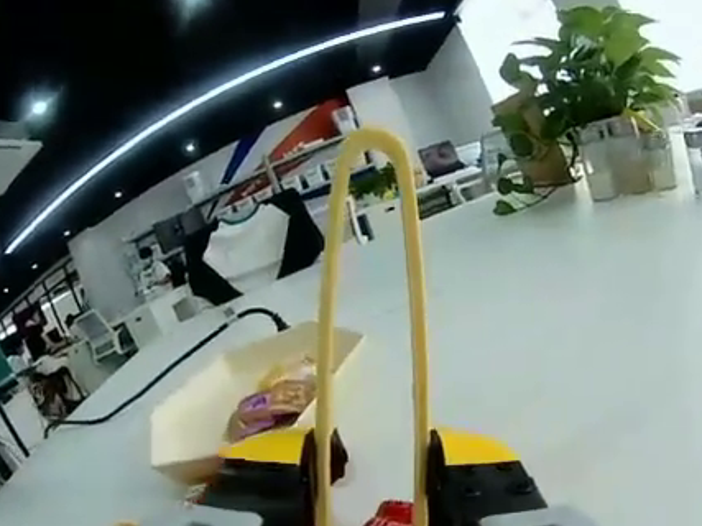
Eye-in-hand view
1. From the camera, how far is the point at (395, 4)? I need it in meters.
About 2.94 m from the camera.
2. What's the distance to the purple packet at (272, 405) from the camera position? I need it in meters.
Looks like 0.23 m.
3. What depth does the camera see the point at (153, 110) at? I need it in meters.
Close to 3.24 m.
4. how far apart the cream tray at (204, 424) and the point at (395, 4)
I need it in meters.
I'd say 4.01 m.
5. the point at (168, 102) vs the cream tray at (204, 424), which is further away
The point at (168, 102) lies farther out.
